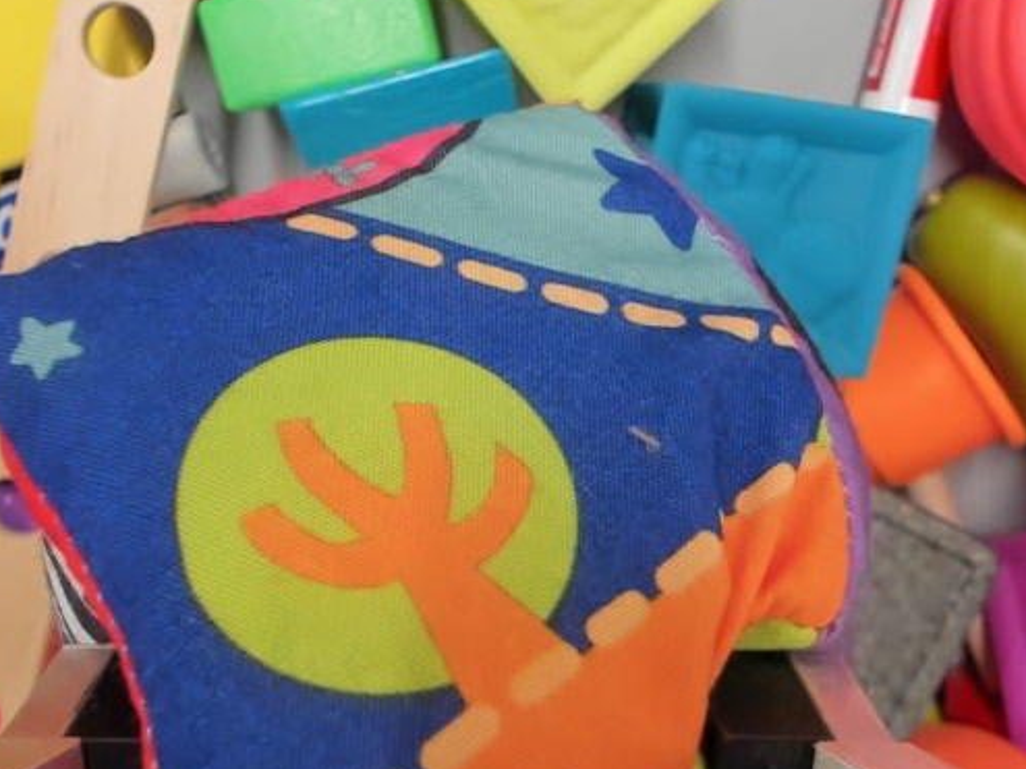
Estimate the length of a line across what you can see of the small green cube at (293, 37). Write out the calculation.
True size ≈ 4.5 cm
Edge pixels: (211, 58), (428, 3)
Apparent size = sqrt((428 - 211)^2 + (58 - 3)^2) = 224 px
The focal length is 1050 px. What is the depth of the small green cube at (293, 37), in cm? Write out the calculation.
Distance = focal length * true size / apparent size = 1050 * 4.5 / 224 = 21.1 cm
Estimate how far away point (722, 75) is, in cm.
25.8
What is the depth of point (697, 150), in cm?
21.4
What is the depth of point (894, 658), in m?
0.25
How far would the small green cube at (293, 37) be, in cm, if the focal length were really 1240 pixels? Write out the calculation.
Distance = focal length * true size / apparent size = 1240 * 4.5 / 224 = 24.9 cm
